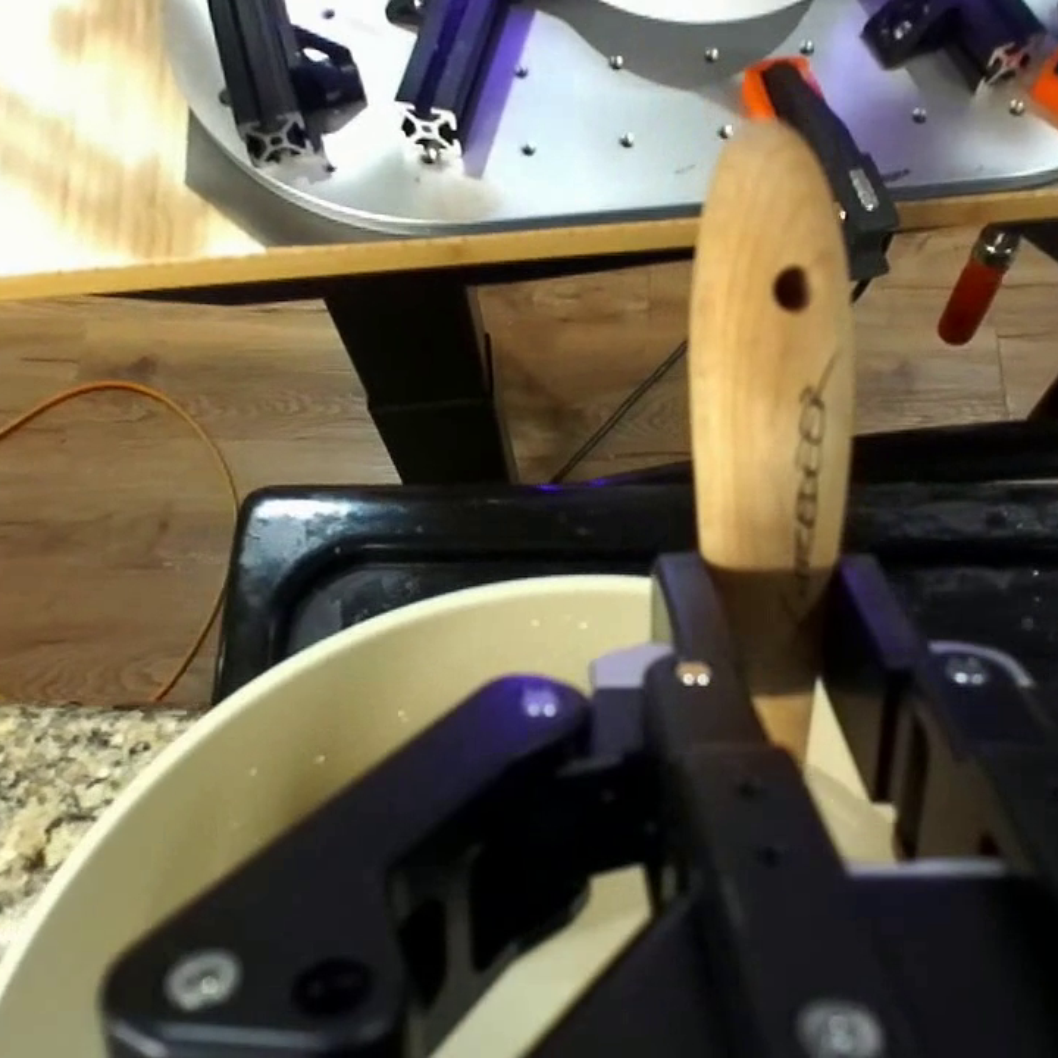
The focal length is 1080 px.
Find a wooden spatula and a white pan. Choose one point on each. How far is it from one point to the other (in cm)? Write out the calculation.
Wooden spatula: at (773, 332), depth ≈ 15.1 cm
White pan: at (310, 725), depth ≈ 24.0 cm
Offset in the image plane ≈ 11.2 cm
Depth offset = 24.0 − 15.1 = 8.9 cm
Straight-line distance = √(offset in the image plane² + depth offset²) = √(11.2² + 8.9²) = 14.3 cm
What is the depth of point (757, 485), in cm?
15.8
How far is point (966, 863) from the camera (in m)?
0.103
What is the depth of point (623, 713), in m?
0.131
